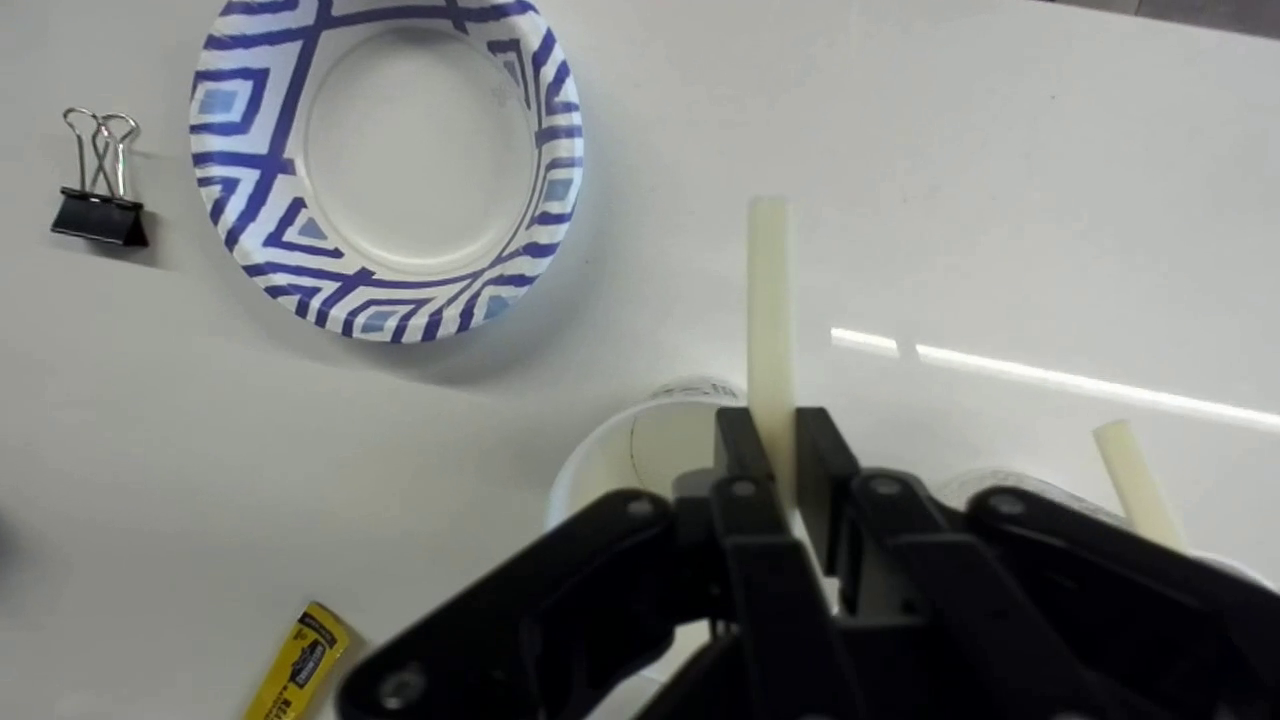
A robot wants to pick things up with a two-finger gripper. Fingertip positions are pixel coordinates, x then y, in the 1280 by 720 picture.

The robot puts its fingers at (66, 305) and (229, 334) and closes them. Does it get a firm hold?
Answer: No

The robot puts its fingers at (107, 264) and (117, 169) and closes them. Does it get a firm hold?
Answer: Yes

